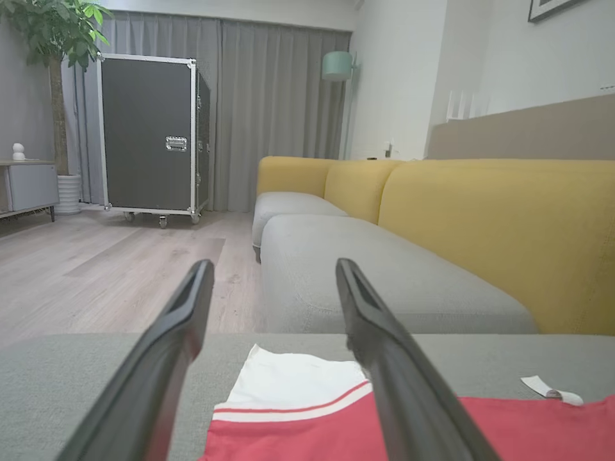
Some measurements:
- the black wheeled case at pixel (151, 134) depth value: 233 centimeters
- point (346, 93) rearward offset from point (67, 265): 217 centimeters
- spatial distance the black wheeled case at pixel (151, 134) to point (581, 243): 253 centimeters
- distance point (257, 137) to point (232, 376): 350 centimeters
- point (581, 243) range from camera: 71 centimeters
